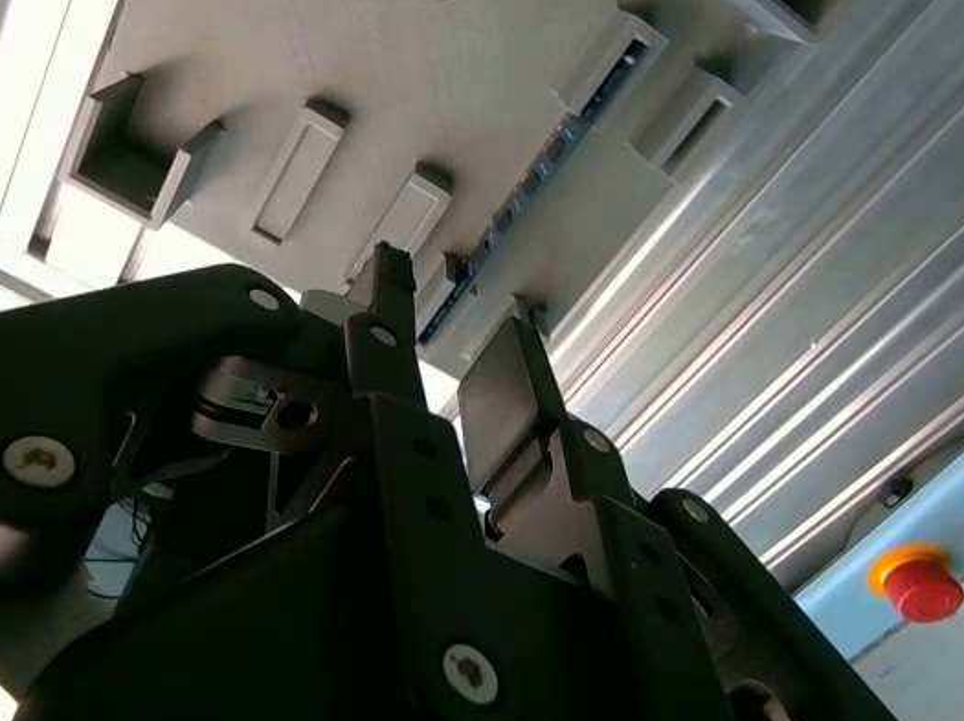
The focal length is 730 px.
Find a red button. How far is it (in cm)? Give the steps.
Position in the image: (922, 586)
Edges: (900, 613), (944, 569)
Apparent size = sqrt((944 - 900)^2 + (613 - 569)^2) = 62 px
Actual size: about 2.8 cm
Distance from the camera = focal length * actual size / apparent size = 730 * 2.8 / 62 = 33.0 cm
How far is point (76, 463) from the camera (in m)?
0.072
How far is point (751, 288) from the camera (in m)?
0.309
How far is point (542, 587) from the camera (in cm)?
8.6
